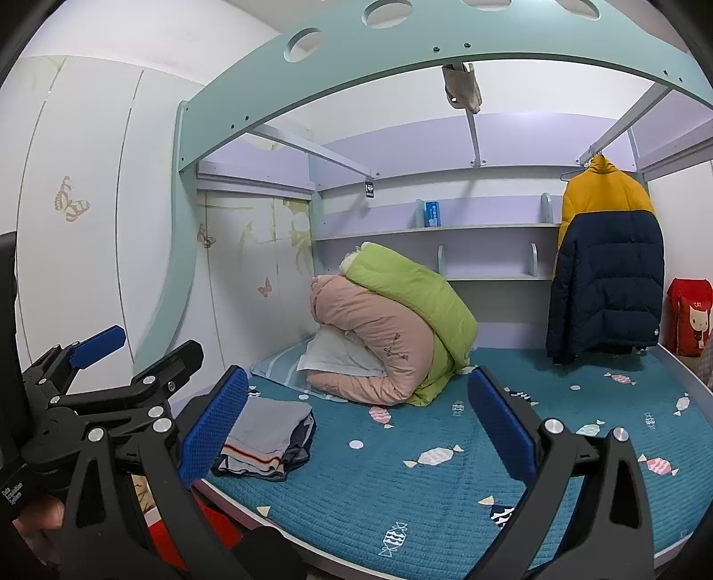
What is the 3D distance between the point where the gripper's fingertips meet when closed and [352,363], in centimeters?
89.4

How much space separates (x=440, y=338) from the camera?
3.120 ft

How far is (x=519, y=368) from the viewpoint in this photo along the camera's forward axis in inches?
40.58

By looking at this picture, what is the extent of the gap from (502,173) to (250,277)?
131.1cm

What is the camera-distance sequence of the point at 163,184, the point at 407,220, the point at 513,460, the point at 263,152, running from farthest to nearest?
the point at 407,220 → the point at 263,152 → the point at 163,184 → the point at 513,460

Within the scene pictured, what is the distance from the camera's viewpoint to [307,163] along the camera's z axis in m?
1.503

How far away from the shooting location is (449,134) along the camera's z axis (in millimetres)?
1176

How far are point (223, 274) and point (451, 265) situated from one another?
104.4 cm

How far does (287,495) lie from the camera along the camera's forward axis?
52.2cm

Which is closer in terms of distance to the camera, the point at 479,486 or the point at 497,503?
the point at 497,503

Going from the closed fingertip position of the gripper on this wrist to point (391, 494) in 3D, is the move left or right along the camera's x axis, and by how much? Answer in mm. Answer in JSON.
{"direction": "right", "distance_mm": 82}

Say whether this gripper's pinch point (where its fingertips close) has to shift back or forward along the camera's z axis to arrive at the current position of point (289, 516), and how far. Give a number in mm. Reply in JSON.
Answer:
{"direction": "forward", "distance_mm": 325}

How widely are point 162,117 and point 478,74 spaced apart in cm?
151.8

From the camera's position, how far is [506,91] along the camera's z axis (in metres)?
0.980

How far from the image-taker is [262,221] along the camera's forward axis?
1239mm

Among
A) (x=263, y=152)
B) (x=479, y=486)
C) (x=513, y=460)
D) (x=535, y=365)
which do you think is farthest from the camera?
(x=263, y=152)

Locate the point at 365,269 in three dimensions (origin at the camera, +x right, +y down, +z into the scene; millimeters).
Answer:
(33, -83, 1056)

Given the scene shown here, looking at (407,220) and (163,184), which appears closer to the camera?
(163,184)

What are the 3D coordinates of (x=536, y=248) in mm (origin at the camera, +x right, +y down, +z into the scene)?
(834, -199, 1071)

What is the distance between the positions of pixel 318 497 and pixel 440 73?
1880 mm

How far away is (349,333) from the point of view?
3.432ft

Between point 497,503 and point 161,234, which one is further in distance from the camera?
point 161,234

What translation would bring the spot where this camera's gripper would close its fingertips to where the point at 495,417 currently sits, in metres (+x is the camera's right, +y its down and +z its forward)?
(0.053, 0.013, -0.040)

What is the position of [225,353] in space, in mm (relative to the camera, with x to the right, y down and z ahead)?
(-553, 260, 1047)

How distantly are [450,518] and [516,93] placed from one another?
171.5cm

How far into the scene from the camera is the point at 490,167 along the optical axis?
3.801 feet

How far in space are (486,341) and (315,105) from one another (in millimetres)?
1757
